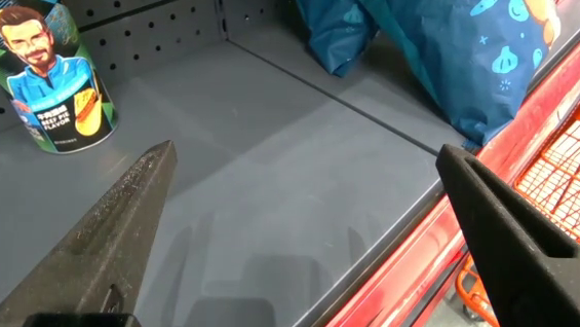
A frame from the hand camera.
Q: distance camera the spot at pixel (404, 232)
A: 9.2 inches
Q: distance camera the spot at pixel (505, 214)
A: 3.6 inches
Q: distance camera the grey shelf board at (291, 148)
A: 11.0 inches
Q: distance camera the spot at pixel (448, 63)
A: 11.2 inches
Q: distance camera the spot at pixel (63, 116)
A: 10.4 inches
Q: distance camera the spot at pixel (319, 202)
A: 9.7 inches
